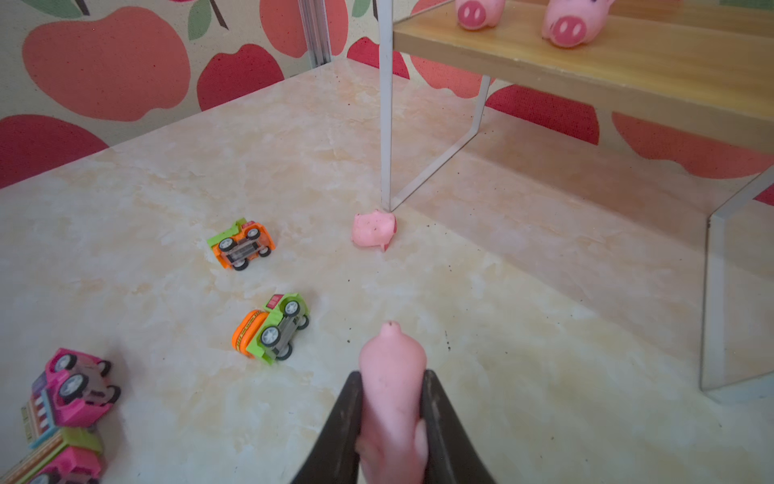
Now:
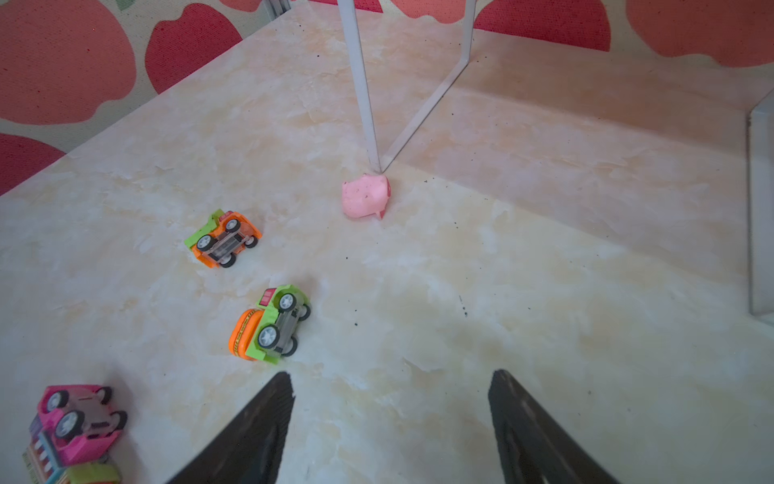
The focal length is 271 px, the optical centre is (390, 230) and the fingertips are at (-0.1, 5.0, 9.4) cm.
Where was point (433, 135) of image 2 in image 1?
[439, 188]
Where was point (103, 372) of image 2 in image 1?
[106, 346]
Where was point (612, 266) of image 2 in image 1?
[583, 327]
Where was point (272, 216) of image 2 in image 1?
[287, 232]
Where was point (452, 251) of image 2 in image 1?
[443, 290]
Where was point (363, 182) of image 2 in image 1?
[373, 216]
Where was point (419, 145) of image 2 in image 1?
[426, 194]
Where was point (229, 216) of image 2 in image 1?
[252, 225]
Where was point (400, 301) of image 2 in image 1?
[391, 326]
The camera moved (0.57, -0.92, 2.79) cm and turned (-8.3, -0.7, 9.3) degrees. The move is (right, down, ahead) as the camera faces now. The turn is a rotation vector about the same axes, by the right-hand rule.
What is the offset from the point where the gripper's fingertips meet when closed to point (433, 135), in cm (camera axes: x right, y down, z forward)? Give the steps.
Same point in image 1: (439, 188)
Lens distortion: small
Without the rotation = (439, 188) rotated by (8.3, 0.7, -9.3) degrees = (433, 139)
Shift in y = 139 - 135 = 4 px, too small to triangulate
Estimated depth ≈ 28.7 cm
Right of the camera ≈ 4.5 cm
Down from the camera ≈ -9.4 cm
From the fingertips = (right, down, depth) - fingertips = (4.5, -9.4, 28.7) - (-0.1, 5.0, 9.4) = (4.6, -14.4, 19.3) cm
If I closed now, would that point be between the fingertips? no
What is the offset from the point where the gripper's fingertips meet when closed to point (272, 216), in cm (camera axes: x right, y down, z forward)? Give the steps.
Same point in image 1: (287, 232)
Lens distortion: small
Without the rotation = (287, 232) rotated by (8.3, 0.7, -9.3) degrees = (289, 209)
Shift in x = 289 - 272 = 17 px
Pixels from centre = 289 - 390 = -101 px
Depth = (focal length * move right - pixels from centre * move ahead) / shift = (271 * 0.57 - (-101) * 2.79) / 17 = (154.47 - (-281.79)) / 17 = 436.26 / 17 = 25.7 cm
Right of the camera = (x - centre x) * depth / focal length = (272 - 390) * 25.7 / 271 = -11.2 cm
Down from the camera = (y - centre y) * depth / focal length = (216 - 230) * 25.7 / 271 = -1.3 cm
From the fingertips = (right, down, depth) - fingertips = (-11.2, -1.3, 25.7) - (-0.1, 5.0, 9.4) = (-11.1, -6.3, 16.3) cm
If I closed now, would that point be between the fingertips? no
